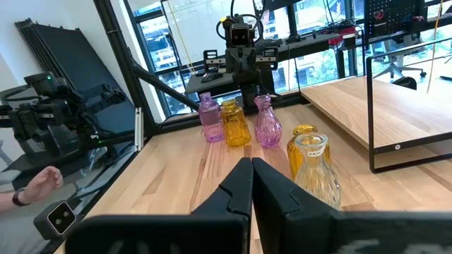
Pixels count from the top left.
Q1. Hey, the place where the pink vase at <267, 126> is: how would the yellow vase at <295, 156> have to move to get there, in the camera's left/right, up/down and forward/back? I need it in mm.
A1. 11 mm left; 42 mm up; 180 mm forward

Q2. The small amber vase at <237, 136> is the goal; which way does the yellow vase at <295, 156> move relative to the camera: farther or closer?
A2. farther

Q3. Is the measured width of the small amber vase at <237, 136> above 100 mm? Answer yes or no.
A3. no

